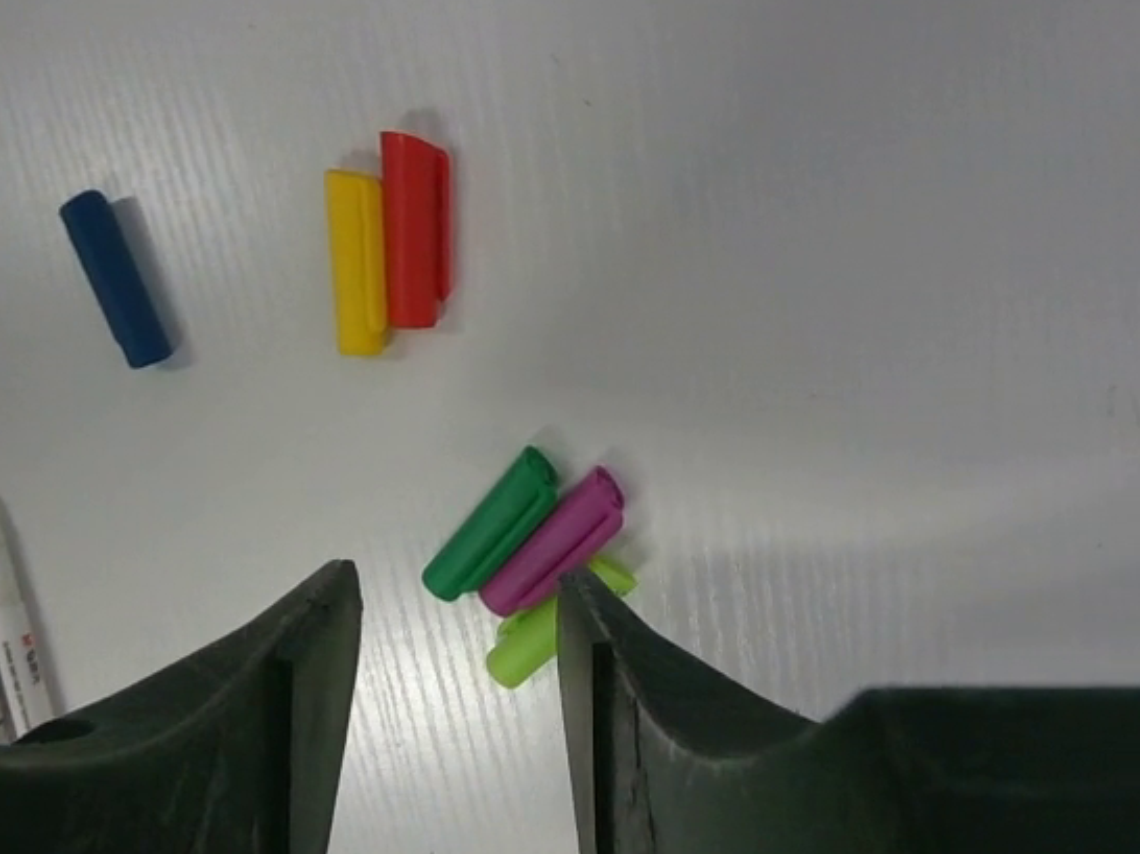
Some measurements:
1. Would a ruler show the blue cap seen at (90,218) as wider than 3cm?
No
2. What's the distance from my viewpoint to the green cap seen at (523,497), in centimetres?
18.7cm
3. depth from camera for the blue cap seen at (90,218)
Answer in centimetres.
19.5cm
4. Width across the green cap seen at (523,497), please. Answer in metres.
0.013m
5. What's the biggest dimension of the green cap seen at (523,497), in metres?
0.042m
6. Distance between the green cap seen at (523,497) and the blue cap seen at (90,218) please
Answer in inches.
4.8in
